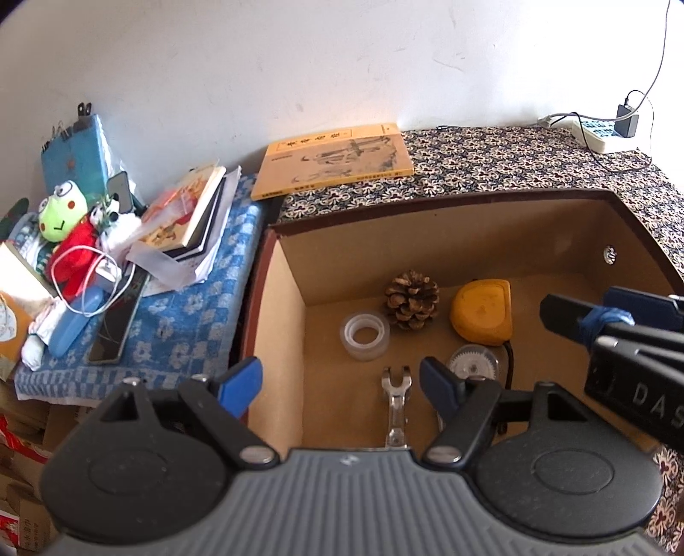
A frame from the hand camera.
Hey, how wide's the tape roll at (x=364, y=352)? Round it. 0.04 m.
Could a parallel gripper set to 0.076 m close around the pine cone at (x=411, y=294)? Yes.
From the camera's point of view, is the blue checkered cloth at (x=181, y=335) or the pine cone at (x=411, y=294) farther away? The blue checkered cloth.
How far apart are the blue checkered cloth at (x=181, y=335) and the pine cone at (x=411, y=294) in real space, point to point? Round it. 0.27 m.
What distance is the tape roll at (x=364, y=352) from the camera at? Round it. 0.26 m.
